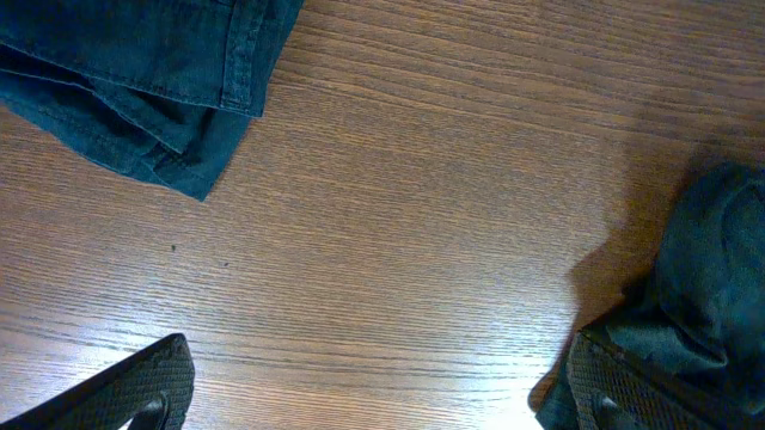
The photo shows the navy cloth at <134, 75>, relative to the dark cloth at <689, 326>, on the left.
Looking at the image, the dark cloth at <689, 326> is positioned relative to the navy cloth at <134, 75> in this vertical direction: down.
